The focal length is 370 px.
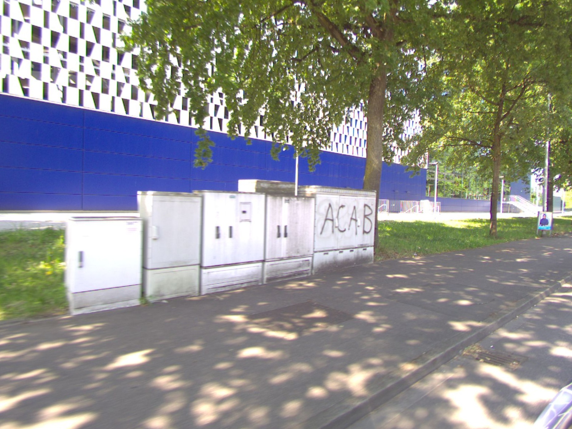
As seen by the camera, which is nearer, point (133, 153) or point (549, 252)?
point (549, 252)

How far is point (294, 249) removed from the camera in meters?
6.51

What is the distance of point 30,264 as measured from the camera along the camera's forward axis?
18.1ft

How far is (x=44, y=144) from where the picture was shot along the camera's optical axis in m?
16.2

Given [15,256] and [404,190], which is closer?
[15,256]

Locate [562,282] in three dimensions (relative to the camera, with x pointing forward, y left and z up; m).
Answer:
(7.35, -5.42, -1.28)

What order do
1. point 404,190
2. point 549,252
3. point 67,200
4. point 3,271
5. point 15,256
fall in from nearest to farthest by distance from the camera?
point 3,271 → point 15,256 → point 549,252 → point 67,200 → point 404,190

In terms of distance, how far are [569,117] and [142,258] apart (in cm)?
1943

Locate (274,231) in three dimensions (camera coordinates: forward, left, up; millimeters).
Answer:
(6162, 190, -273)

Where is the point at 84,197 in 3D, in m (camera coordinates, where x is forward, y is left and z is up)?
(17.45, 9.66, 0.78)

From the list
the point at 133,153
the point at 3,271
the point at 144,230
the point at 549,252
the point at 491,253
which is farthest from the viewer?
the point at 133,153

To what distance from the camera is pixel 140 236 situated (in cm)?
493

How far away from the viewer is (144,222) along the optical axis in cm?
486

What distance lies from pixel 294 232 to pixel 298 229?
116 millimetres

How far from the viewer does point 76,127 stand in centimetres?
1704

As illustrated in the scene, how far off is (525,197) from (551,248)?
5518cm

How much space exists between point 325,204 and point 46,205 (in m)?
14.8

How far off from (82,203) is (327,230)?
14755mm

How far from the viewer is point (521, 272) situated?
794 centimetres

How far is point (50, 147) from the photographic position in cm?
1634

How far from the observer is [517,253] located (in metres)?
11.3

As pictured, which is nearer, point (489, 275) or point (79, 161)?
point (489, 275)

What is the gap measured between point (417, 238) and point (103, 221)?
1216cm
